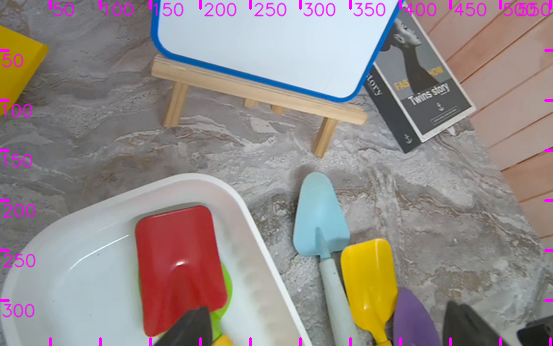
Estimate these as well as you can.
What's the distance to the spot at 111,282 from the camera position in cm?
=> ~30.4 centimeters
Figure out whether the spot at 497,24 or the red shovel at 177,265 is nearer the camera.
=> the red shovel at 177,265
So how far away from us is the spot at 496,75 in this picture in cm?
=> ~52.9 centimeters
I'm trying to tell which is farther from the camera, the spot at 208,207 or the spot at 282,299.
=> the spot at 208,207
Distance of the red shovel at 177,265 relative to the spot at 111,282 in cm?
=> ~5.2 centimeters
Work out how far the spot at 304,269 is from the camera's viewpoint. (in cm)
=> ~36.2 centimeters
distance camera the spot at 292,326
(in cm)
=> ~28.1 centimeters
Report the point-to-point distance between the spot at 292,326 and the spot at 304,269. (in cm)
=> ~8.5 centimeters
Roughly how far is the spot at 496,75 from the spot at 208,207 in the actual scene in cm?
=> ~56.0 centimeters
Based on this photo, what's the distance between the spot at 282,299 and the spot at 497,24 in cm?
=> ~57.5 centimeters
